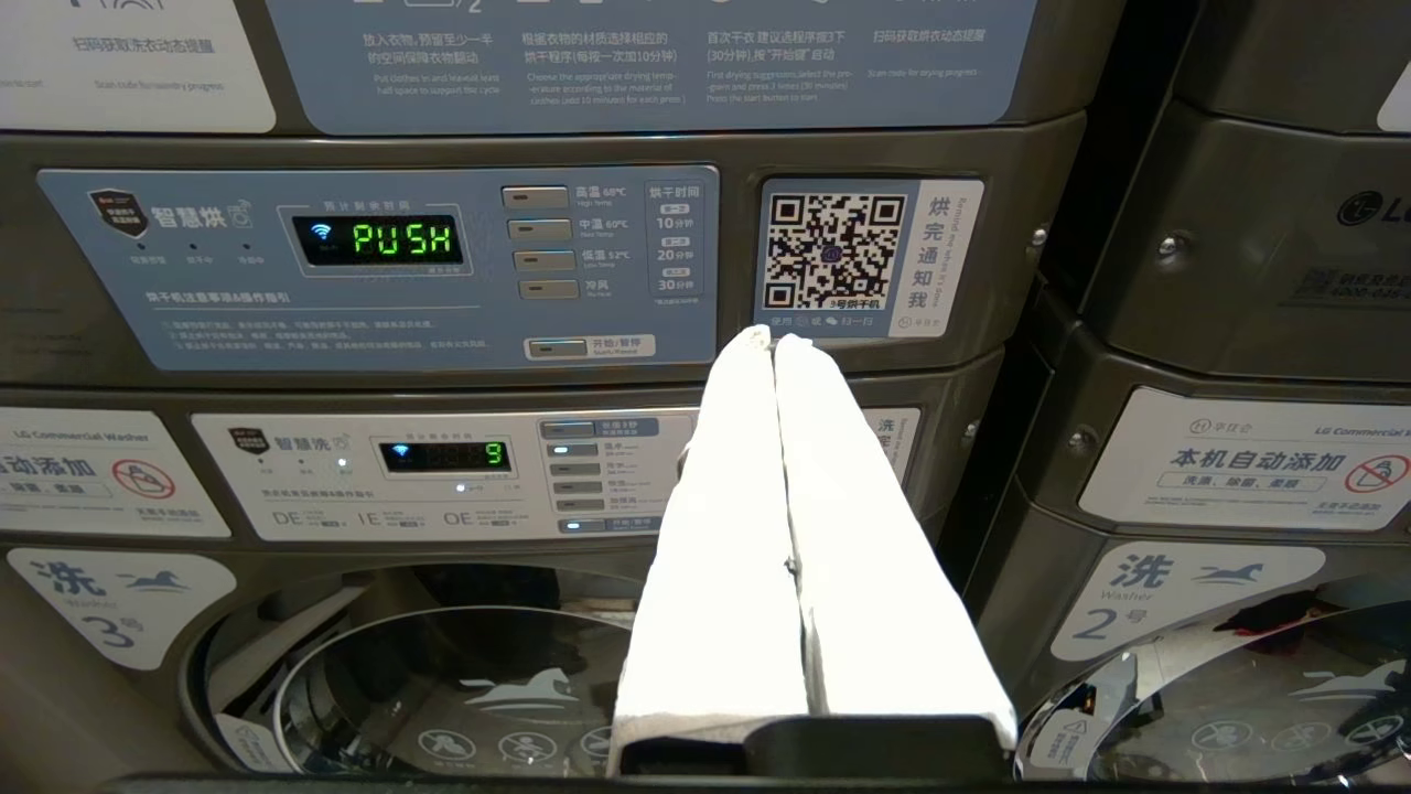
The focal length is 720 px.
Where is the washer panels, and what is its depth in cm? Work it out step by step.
Location: (376, 260)
Edges: (96, 272), (716, 269)
Apparent size = √((716 - 96)² + (272 - 269)²) = 620 px
Physical size ≈ 28.9 cm
Distance from the camera = focal length × physical size / apparent size = 720 × 28.9 / 620 = 33.6 cm
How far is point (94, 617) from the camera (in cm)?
56.0
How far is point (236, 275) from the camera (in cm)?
33.0
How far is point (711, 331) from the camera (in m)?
0.359
